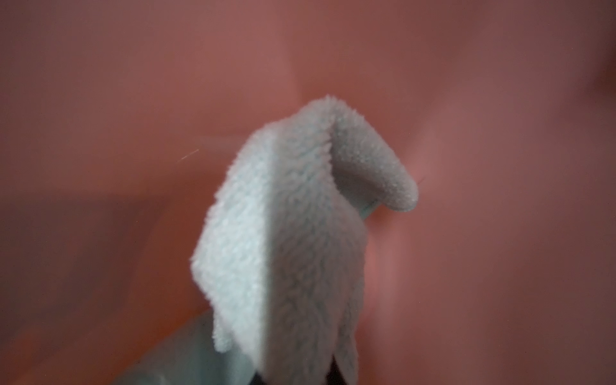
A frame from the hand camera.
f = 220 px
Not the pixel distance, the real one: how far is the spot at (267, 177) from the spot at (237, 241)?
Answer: 2.0cm
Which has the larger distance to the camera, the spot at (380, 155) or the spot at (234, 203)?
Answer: the spot at (380, 155)
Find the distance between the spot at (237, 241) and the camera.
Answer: 6.3cm
